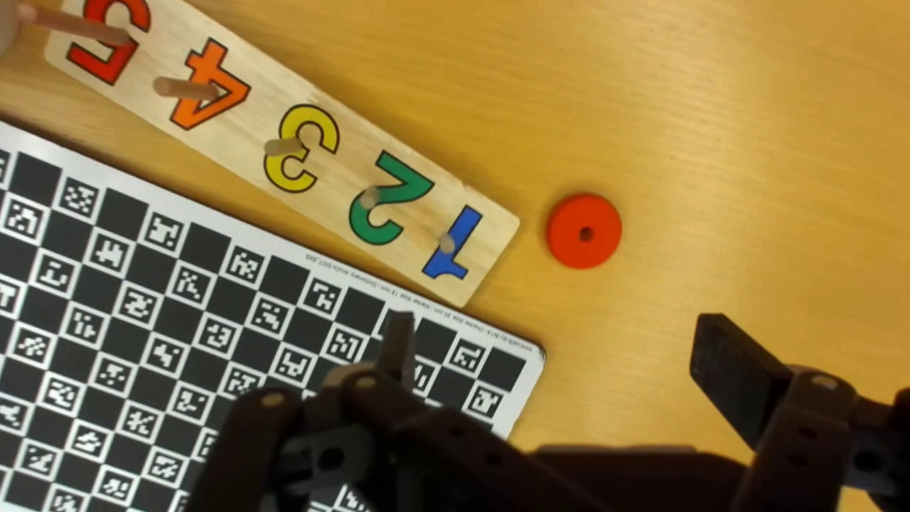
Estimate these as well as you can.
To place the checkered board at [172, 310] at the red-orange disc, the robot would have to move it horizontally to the right in the image.
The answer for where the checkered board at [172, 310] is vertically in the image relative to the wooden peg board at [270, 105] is down.
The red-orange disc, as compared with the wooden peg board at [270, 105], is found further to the right in the image.
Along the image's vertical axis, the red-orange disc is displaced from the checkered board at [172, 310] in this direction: up.
